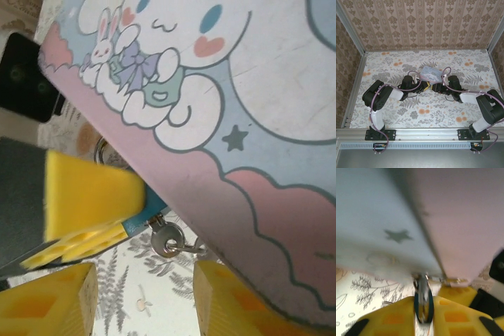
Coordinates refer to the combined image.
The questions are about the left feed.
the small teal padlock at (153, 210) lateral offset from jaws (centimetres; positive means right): 0.3
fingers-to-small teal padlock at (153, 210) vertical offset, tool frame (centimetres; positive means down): -1.1
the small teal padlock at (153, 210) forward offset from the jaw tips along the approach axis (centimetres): 2.3
